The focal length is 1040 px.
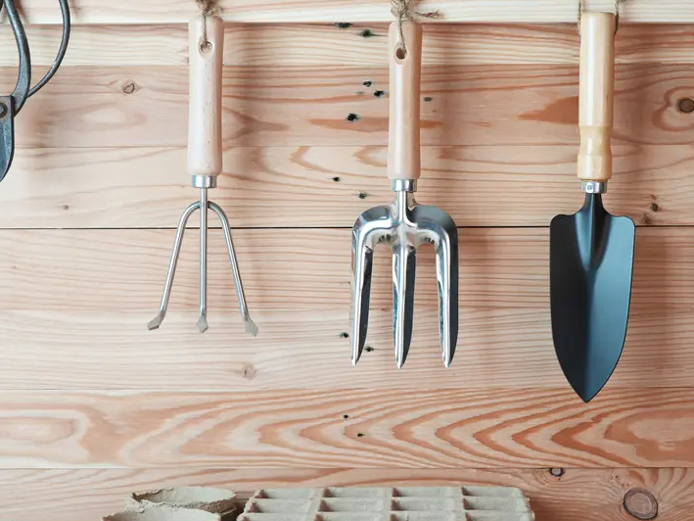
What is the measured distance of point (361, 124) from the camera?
1.19 metres

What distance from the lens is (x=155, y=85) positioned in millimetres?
1198

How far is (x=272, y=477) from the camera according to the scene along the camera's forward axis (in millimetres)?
1199

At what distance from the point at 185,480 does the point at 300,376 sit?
179 millimetres

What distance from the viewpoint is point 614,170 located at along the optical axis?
1.19 meters

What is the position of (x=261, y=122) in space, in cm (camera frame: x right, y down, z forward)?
(-10, -16, 119)

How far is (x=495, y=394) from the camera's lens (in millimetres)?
1195

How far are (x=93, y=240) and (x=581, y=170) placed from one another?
1.81 feet

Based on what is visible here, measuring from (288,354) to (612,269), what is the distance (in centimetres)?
37

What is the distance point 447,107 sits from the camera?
1.19 metres

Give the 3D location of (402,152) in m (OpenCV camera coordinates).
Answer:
(0.06, -0.11, 1.10)

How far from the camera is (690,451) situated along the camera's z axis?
1192mm

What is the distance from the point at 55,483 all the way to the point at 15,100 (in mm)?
436

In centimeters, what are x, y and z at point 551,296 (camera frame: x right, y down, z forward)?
(22, 4, 114)

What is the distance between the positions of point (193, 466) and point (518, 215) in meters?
0.47

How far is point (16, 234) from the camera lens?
3.94 ft

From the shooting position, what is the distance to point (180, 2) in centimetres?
116

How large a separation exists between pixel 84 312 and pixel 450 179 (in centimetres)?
45
